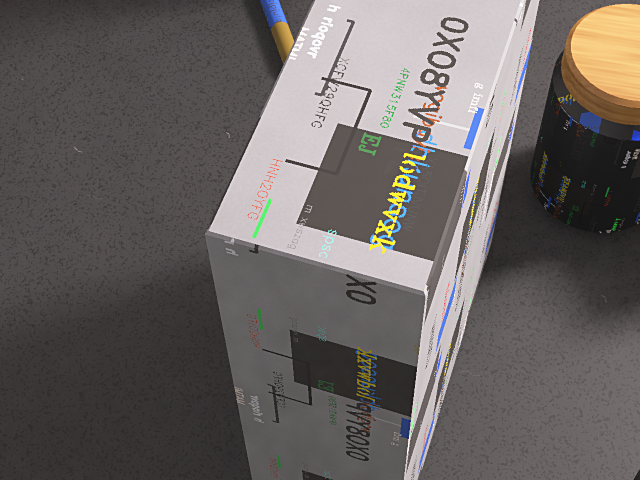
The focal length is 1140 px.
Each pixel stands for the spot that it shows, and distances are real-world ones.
Input: how far the spot at (x=272, y=234) from the spot at (x=315, y=272)
Output: 0.014 meters.
Input: Please report the distance between the lens and the spot at (x=167, y=27).
Output: 0.613 meters.
Input: The spot at (x=272, y=234) further away than the spot at (x=305, y=459)? Return a boolean.
Output: False
Input: Please report the distance between the lens and the spot at (x=619, y=24).
Output: 0.479 meters.
Input: what is distance between the spot at (x=234, y=449) and the spot at (x=619, y=24)
Output: 0.241 meters.
Input: Which is further off, the spot at (x=234, y=449) or the spot at (x=315, y=272)?
Output: The spot at (x=234, y=449).
Input: Taking depth into account, what's the distance between the spot at (x=541, y=178) and the spot at (x=167, y=27)?
Output: 0.220 meters.
